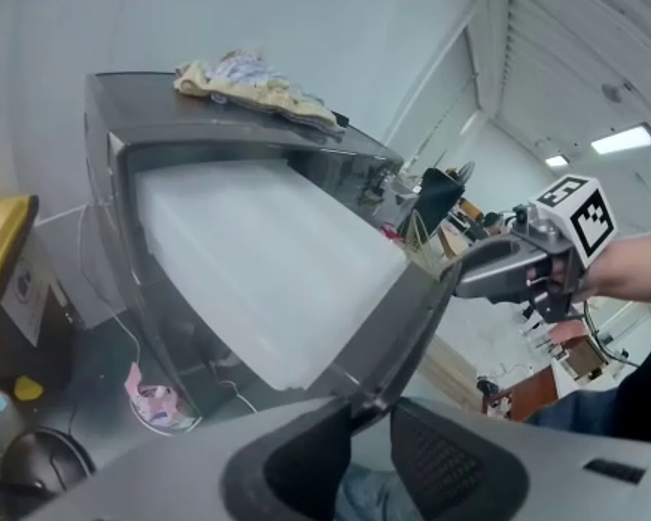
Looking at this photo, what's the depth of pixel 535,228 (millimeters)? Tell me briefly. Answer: 182 mm.
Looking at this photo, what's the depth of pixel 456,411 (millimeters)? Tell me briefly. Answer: 66 mm.
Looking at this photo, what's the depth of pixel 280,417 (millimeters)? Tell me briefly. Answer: 71 mm.
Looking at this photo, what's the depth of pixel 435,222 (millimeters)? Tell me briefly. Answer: 2569 mm.
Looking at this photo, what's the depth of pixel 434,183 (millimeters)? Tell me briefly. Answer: 2518 mm.
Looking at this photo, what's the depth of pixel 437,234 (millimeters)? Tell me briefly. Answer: 2834 mm.
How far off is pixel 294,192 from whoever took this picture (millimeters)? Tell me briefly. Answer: The depth is 215 mm.
